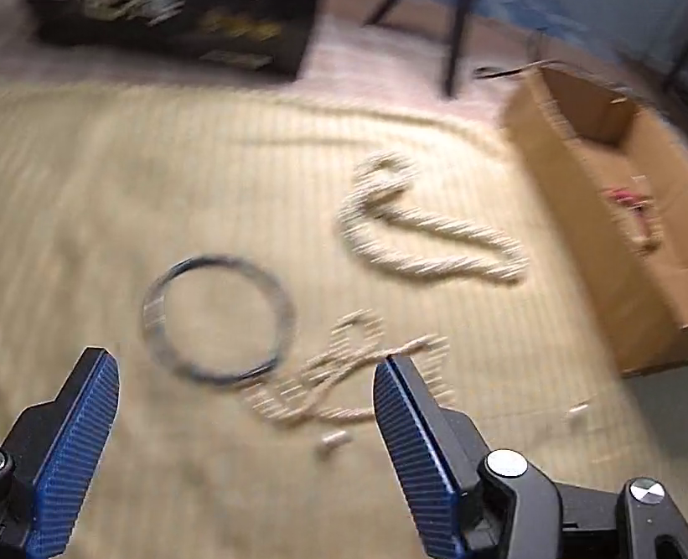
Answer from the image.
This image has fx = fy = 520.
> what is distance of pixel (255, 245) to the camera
11.1 inches.
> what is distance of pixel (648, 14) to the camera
69.7 inches.
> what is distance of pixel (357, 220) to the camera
12.4 inches.
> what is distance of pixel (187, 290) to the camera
9.9 inches.
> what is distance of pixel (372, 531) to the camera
8.4 inches.
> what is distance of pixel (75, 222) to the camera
9.9 inches.
